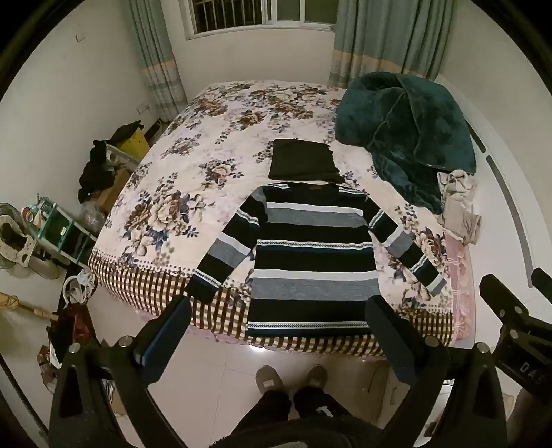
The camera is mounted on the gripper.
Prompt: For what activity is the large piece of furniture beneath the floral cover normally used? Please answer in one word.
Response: Sleeping

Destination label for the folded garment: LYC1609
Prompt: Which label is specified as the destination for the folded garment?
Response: LYC1609

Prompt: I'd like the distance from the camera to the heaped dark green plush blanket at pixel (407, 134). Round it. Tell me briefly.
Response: The heaped dark green plush blanket at pixel (407, 134) sits about 82 cm away.

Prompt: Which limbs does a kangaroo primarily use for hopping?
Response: A kangaroo primarily uses its powerful hind legs for hopping.

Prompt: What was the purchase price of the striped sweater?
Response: The photo cannot show that.

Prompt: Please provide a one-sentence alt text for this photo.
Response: A striped long-sleeved top lies spread out on a floral-covered bed, with black robotic gripper parts visible at the edges.

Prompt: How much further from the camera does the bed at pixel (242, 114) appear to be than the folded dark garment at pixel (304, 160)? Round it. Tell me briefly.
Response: Roughly 22 cm.

